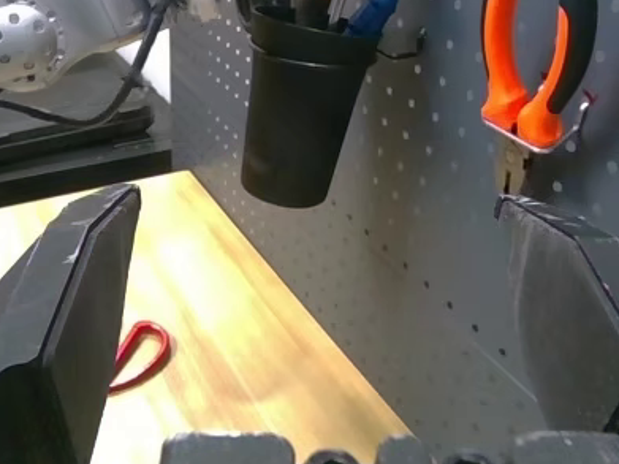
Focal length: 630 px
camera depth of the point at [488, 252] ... 395 millimetres
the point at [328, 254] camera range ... 567 millimetres
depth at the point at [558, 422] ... 102 millimetres
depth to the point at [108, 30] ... 316 millimetres
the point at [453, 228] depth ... 417 millimetres
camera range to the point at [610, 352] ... 88 millimetres
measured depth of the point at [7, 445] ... 76 millimetres
